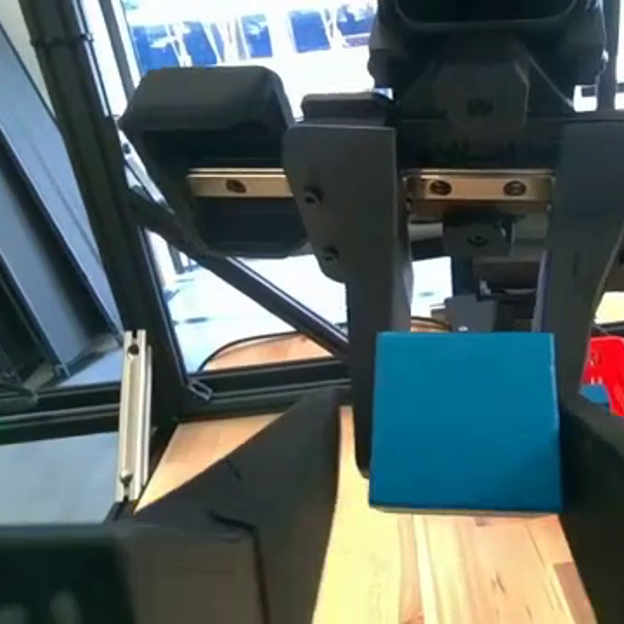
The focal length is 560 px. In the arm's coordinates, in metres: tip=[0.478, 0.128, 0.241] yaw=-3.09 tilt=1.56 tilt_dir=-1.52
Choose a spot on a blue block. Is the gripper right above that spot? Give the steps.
Blue block: pixel (465, 427)
Going straight down, the gripper lands at: (447, 407)
Gap right in the picture ≈ 0.002 m
Gap up in the picture ≈ -0.012 m
Picture right, in the arm's axes = (cos(yaw), sin(yaw)) = (cos(-3.09), sin(-3.09)) = (-0.999, -0.052)
Picture up, in the arm's axes = (-sin(yaw), cos(yaw)) = (0.052, -0.999)
Move = gap right × picture right + gap up × picture up = 0.002 × (-0.999, -0.052) + (-0.012) × (0.052, -0.999) = (-0.003, 0.012) m
New position = tip + move = (0.478, 0.128) + (-0.003, 0.012) = (0.475, 0.140) m
Length of the move = √((-0.003)² + 0.012²) = 0.012 m
Lined up (within 0.02 m)? 0.012 < 0.02, so yes
